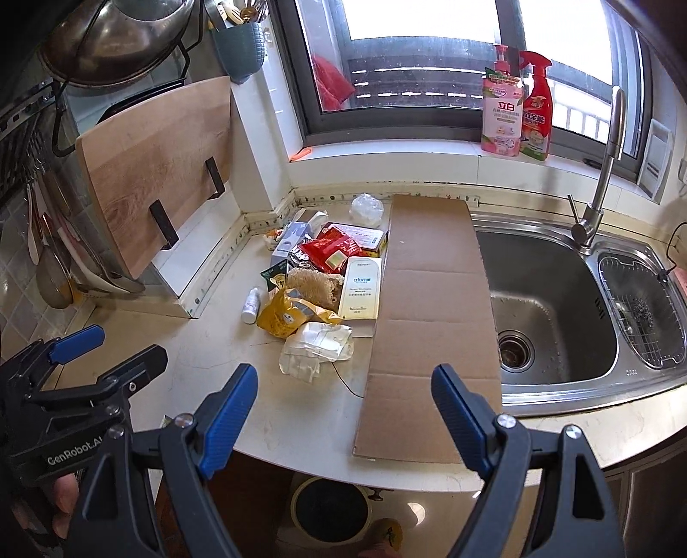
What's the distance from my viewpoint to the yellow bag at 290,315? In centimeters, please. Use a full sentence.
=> Measured from the camera, the yellow bag at 290,315 is 29.7 centimeters away.
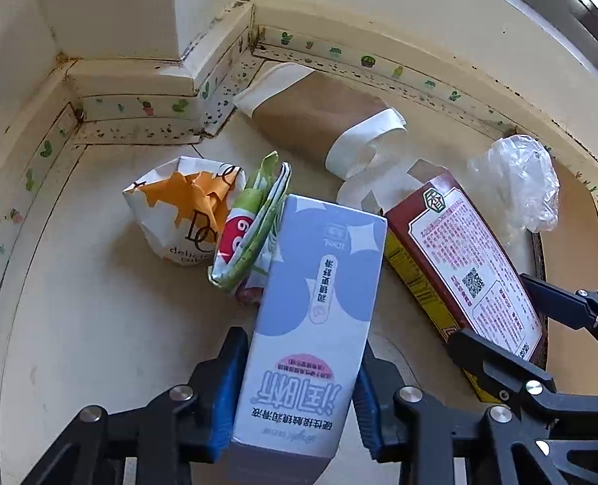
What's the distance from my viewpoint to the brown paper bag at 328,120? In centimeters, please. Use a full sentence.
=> Measured from the camera, the brown paper bag at 328,120 is 14.3 centimeters away.
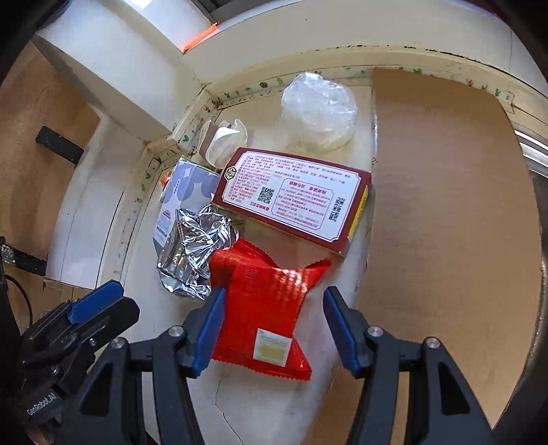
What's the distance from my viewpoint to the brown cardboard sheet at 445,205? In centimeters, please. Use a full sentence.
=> Measured from the camera, the brown cardboard sheet at 445,205 is 10.7 centimeters away.
